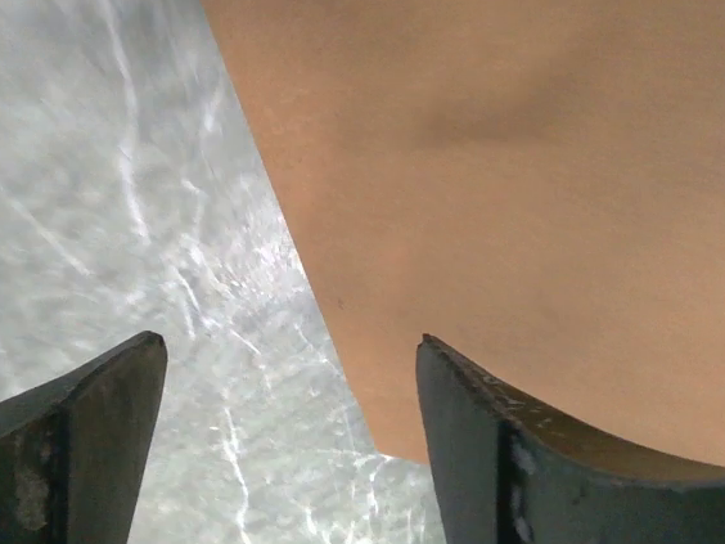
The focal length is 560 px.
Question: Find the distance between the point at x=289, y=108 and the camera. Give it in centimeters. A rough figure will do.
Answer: About 21 centimeters from the camera.

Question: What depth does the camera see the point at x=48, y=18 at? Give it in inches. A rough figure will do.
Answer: Estimated at 8 inches.

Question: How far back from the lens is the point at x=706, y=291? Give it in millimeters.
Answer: Approximately 182 millimeters.

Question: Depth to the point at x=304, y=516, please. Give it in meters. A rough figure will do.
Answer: The camera is 0.35 meters from the point at x=304, y=516.

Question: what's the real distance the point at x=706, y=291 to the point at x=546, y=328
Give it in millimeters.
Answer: 54 millimeters

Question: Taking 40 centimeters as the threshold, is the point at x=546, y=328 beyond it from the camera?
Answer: no

